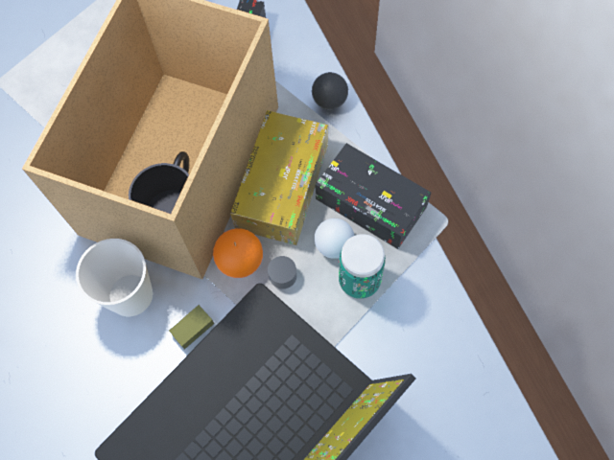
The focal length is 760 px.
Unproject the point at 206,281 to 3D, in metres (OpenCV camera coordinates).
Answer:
(-0.143, 0.073, 1.091)

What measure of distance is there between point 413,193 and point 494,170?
582mm

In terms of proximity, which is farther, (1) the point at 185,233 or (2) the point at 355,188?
(2) the point at 355,188

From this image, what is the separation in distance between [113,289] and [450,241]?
0.971 m

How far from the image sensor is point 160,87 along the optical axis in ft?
3.957

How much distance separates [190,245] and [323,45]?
0.444 meters

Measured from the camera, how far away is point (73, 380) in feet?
3.422

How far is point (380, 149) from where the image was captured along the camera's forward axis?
116.3cm

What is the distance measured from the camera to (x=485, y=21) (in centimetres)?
136.5

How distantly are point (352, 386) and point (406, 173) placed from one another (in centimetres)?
96.9

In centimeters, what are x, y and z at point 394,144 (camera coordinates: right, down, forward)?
(22.2, -21.7, 193.3)

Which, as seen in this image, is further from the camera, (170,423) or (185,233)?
(170,423)

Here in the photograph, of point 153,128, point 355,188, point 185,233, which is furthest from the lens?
point 153,128

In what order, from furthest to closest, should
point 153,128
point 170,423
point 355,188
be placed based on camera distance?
point 153,128 > point 355,188 > point 170,423

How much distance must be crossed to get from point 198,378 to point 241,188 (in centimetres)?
26.7

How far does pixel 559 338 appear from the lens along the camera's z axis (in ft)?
5.351

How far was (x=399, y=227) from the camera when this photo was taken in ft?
3.459

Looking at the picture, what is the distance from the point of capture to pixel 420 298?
107.4 cm

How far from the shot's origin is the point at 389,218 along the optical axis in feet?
3.476

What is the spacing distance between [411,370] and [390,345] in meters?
0.043

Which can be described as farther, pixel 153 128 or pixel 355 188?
pixel 153 128

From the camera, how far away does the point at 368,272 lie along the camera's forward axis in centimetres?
97.5

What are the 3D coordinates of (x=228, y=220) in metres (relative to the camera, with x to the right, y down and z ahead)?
(-0.115, -0.013, 1.122)
